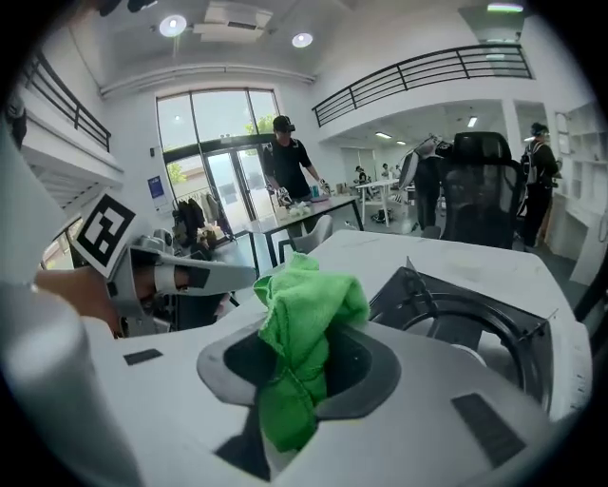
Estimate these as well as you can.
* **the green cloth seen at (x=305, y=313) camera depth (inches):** 2.9
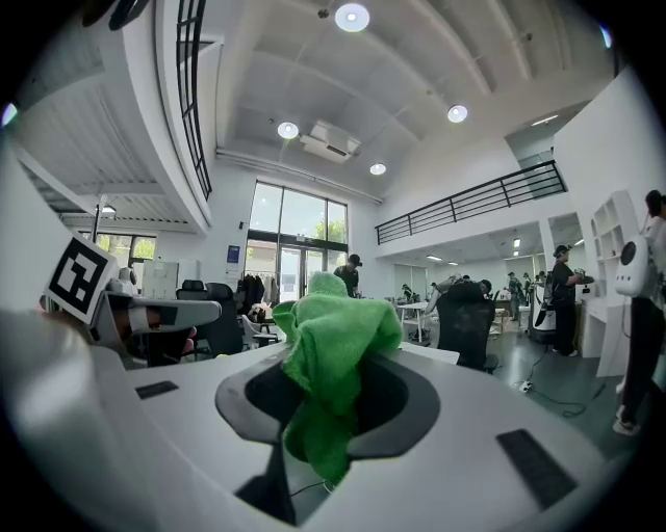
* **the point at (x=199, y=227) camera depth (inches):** 110.5
